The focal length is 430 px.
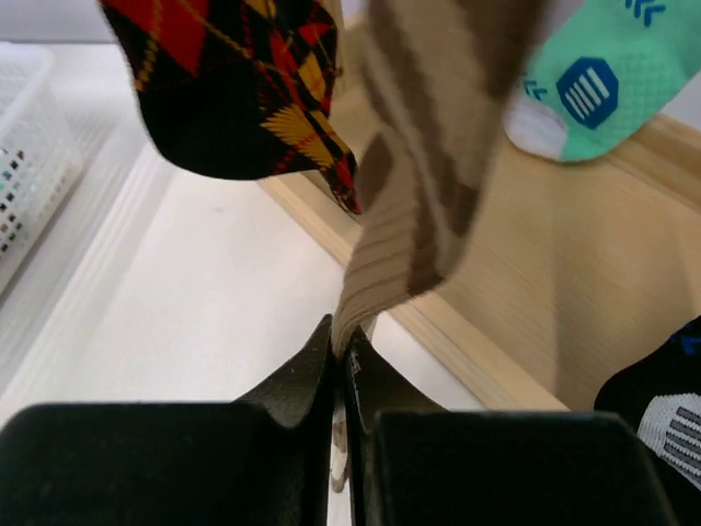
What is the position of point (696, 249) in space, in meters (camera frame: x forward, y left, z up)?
(0.298, -0.243, 0.012)

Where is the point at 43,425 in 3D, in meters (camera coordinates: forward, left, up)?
(0.033, 0.024, -0.012)

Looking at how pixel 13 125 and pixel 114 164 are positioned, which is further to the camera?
pixel 114 164

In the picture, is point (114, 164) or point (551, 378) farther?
point (114, 164)

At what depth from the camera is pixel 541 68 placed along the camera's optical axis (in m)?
0.329

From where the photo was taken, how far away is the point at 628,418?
0.671 feet

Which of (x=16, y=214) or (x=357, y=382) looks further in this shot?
(x=16, y=214)

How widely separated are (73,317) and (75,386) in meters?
0.059

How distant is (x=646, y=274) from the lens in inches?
11.52

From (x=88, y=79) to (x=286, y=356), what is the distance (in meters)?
0.449

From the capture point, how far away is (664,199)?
1.054 ft

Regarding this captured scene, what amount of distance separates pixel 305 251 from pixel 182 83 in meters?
0.199

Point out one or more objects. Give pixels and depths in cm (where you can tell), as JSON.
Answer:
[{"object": "striped sock", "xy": [433, 164]}, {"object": "diamond sock", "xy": [240, 88], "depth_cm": 16.4}]

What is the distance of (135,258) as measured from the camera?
0.360 m

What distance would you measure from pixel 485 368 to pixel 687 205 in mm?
221

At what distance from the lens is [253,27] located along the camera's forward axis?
16.2cm

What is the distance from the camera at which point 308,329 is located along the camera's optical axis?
1.007 ft

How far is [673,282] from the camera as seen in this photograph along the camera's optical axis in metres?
0.288
